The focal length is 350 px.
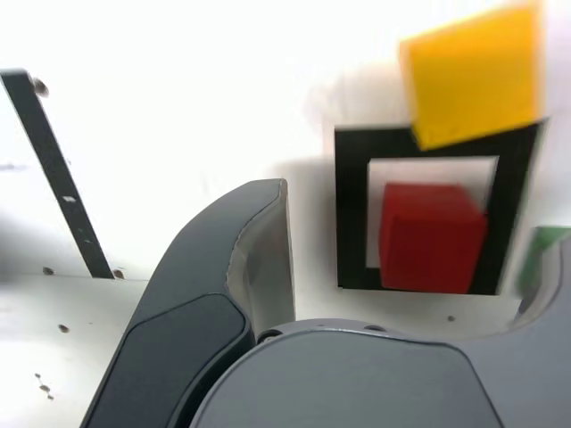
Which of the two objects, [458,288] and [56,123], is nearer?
[458,288]

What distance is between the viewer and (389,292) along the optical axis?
0.737 ft

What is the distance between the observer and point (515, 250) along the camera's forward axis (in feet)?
0.637

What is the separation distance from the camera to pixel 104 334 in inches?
11.94

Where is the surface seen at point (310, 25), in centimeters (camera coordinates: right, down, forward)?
(1.3, -8.7, 15.9)

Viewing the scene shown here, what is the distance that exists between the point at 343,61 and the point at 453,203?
0.086m

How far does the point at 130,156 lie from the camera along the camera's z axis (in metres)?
0.210

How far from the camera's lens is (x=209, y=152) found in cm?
20.0

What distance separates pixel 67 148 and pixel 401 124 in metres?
0.199

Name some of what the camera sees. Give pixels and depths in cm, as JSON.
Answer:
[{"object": "red cube", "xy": [433, 237], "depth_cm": 15.7}, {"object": "yellow cube", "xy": [472, 77], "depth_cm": 12.3}]

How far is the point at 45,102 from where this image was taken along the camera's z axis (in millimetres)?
203

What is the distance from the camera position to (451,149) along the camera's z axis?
174 mm

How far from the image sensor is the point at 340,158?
0.187 m

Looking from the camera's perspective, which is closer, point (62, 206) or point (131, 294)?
point (62, 206)

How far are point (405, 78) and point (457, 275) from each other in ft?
0.314

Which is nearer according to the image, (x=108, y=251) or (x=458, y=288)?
(x=458, y=288)

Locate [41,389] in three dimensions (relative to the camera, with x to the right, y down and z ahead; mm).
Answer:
(-262, 190, 374)

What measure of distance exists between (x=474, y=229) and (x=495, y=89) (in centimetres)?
5.9
